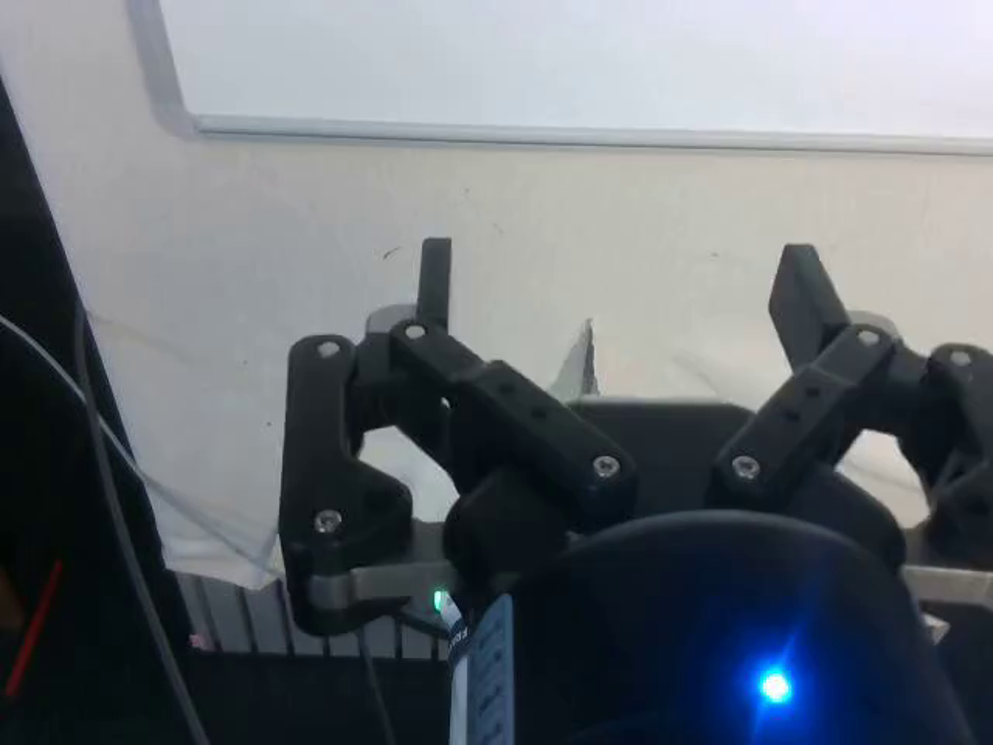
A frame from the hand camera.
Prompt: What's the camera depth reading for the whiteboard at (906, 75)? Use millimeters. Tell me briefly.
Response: Depth: 543mm.

